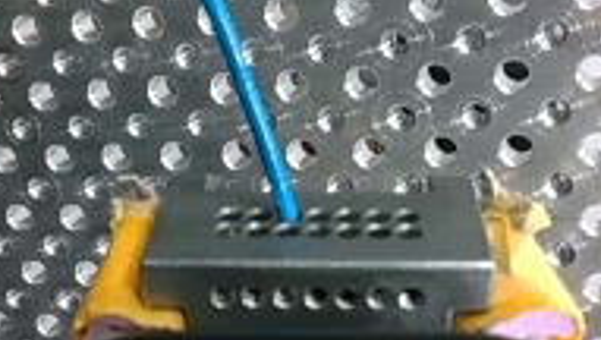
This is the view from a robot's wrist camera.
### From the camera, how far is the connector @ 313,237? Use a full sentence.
The distance from the camera to the connector @ 313,237 is 0.122 metres.

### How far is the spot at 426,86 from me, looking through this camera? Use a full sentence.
The spot at 426,86 sits 0.249 metres from the camera.

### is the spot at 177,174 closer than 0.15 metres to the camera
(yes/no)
No.

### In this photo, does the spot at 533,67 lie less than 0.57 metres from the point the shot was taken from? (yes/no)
Yes.

